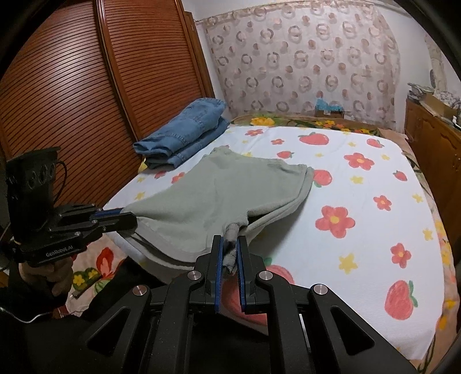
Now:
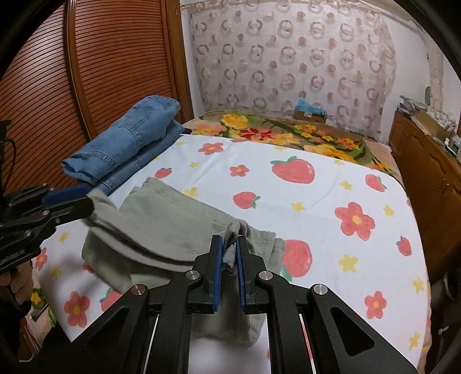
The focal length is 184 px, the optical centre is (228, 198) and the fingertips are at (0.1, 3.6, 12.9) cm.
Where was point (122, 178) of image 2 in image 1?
[190, 153]
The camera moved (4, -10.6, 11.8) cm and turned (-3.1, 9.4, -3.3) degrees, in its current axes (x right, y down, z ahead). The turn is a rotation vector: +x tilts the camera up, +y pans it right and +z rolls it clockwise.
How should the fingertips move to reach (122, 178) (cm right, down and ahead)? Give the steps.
Match in image 1: (190, 153)
Lens distortion: noticeable, but triangulation still works here
With the camera's turn undone = (190, 153) rotated by (3.1, -9.4, 3.3) degrees = (159, 137)
Parallax in y = 137 − 178 = -41 px
Pixels from centre = 137 − 198 = -61 px
Depth = (focal length × move down − pixels from centre × move ahead) ÷ parallax = (184 × (-10.6) − (-61) × 11.8) ÷ (-41) = (-1950.4 − (-719.8)) ÷ (-41) = -1230.6 ÷ (-41) = 30.0 cm
Right of the camera ≈ -19.7 cm
Down from the camera ≈ -3.7 cm
From the fingertips = (right, down, depth) − fingertips = (-19.7, -3.7, 30.0) − (0.1, 3.6, 12.9) = (-19.8, -7.3, 17.1) cm
Between the fingers? no
